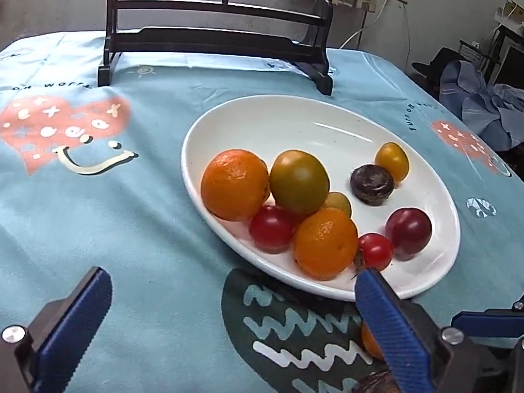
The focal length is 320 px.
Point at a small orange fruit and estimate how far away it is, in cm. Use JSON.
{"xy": [236, 177], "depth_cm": 18.7}
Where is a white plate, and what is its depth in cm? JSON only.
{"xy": [264, 126], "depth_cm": 33.4}
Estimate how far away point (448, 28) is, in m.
1.13
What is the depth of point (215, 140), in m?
0.29
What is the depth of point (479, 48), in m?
1.10
